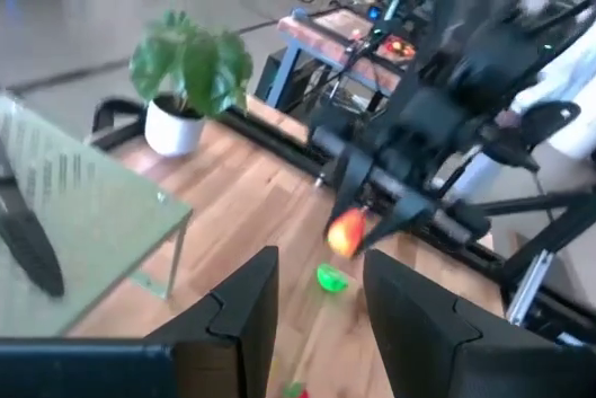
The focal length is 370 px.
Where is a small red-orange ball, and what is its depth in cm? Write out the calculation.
Pixel: (345, 232)
Endpoints: (338, 253), (354, 208)
Size in pixels = sqrt((354 - 338)**2 + (253 - 208)**2) = 48 px
Actual size ~ 4.1 cm
Depth = focal length * actual size / size in pixels = 370 * 4.1 / 48 = 31.6 cm
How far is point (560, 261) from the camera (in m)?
2.720
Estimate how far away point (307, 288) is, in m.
0.531
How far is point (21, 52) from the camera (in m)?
2.259
